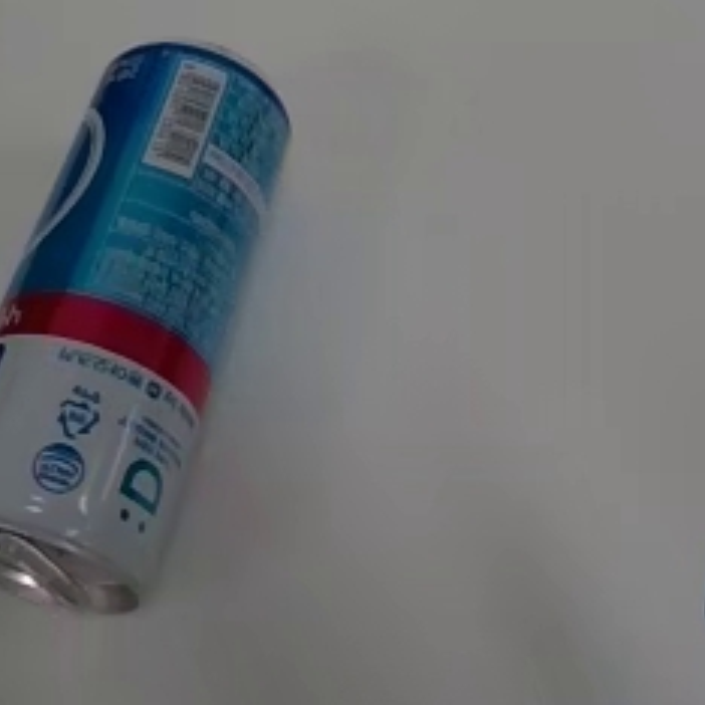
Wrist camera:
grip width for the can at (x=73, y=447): 49mm.
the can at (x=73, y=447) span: 138mm.
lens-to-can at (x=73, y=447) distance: 239mm.
